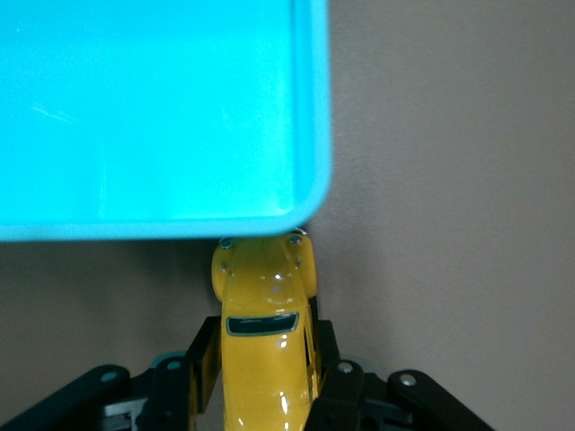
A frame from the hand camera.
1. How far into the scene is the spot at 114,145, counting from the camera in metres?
0.184 metres
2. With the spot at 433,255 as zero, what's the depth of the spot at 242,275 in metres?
-0.030 metres
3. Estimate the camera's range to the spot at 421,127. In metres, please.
0.182 metres
